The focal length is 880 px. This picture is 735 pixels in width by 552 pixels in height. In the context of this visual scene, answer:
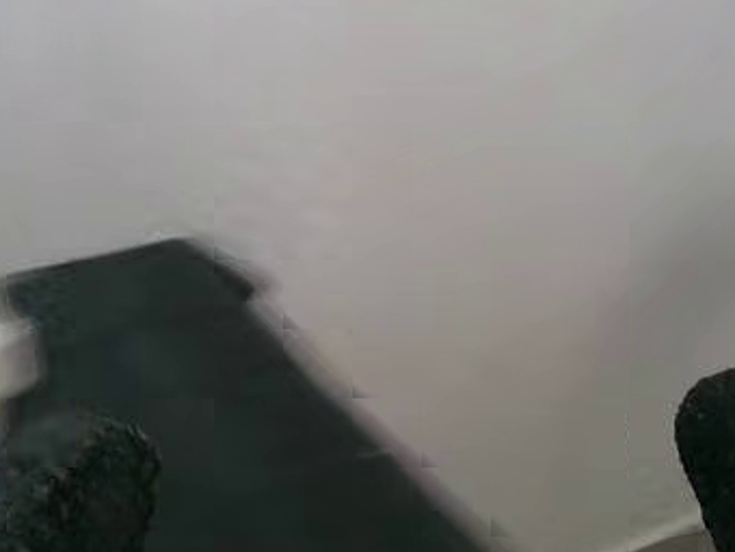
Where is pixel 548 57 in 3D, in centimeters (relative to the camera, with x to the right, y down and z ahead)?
(17.2, -20.7, 86.7)

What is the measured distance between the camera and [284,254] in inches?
32.69

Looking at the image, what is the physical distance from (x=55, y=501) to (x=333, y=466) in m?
0.339

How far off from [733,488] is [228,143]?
735mm

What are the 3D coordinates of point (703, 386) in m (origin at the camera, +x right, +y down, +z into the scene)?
(0.037, 0.012, 0.098)

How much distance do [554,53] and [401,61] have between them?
15.7 centimetres

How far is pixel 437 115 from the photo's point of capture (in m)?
0.845

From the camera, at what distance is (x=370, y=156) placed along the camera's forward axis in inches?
32.84

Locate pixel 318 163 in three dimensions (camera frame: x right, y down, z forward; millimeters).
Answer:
(-46, -101, 820)

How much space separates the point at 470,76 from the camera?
33.31 inches

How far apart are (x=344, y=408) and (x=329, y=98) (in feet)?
1.361

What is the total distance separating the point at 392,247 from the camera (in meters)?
0.865

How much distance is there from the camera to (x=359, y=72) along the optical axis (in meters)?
0.811

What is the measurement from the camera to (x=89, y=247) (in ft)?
2.518

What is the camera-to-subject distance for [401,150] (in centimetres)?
84.2

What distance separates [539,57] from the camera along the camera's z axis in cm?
86.4

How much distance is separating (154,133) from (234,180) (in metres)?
0.080

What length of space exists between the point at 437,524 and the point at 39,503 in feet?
0.989
